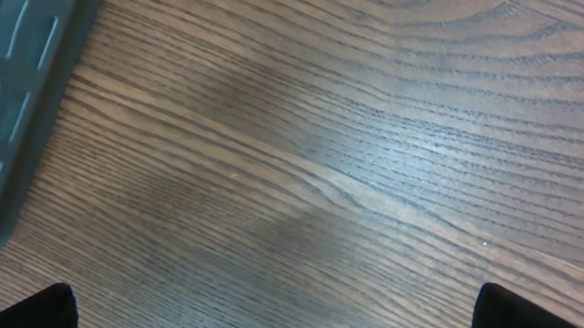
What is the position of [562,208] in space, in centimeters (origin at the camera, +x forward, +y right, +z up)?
(21.4, 14.9, -2.5)

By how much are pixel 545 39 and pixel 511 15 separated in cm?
2.3

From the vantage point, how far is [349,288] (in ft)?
0.703

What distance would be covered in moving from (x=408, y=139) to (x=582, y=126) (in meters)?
0.094

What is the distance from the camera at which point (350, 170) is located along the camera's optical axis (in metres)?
0.215

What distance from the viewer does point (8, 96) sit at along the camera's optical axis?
0.504 ft

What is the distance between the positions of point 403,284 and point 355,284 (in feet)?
0.087

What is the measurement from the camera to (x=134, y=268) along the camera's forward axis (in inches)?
8.46

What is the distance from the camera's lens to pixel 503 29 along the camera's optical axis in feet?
0.706

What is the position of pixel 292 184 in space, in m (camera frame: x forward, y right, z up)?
(0.215, 0.000, -0.012)

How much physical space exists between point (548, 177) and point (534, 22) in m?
0.086

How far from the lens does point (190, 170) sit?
0.215m

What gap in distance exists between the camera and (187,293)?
0.215 meters

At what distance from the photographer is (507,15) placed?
215 millimetres

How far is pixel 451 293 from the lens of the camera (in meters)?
0.214

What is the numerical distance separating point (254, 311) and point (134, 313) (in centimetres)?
7.2

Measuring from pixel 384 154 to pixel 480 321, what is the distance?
13.6 centimetres

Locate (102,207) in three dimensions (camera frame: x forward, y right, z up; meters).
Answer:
(0.215, -0.113, -0.026)
